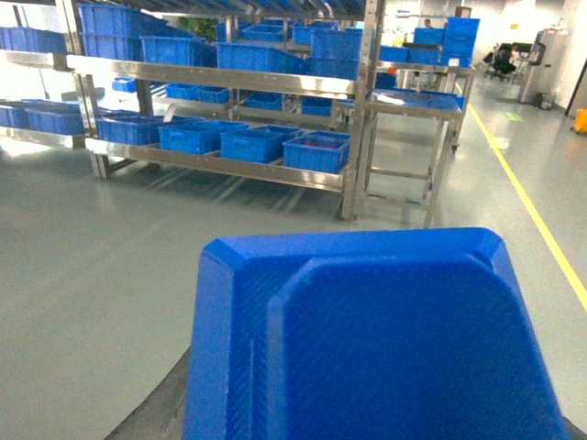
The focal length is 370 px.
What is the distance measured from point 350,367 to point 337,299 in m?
0.011

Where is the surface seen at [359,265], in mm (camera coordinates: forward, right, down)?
(61, 9, 6)

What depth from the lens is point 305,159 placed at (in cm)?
226.3

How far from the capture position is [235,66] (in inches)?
85.10

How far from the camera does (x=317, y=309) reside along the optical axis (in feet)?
0.192

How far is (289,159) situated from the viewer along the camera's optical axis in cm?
229.1

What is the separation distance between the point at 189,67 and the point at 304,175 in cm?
92.6

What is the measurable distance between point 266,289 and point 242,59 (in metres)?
2.315

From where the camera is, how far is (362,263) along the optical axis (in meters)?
0.061

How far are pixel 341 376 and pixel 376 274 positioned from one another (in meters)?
0.017

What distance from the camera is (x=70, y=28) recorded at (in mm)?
2431

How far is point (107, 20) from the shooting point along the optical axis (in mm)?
2248

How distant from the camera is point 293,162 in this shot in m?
2.291

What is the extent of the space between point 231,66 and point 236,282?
7.691 ft

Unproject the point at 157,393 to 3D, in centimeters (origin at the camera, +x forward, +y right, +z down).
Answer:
(7.9, -3.1, 3.5)

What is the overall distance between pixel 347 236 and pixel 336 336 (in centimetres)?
2.2

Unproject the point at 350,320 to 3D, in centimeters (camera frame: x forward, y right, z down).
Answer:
(6.1, 0.8, 1.5)

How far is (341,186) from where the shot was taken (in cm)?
226.3
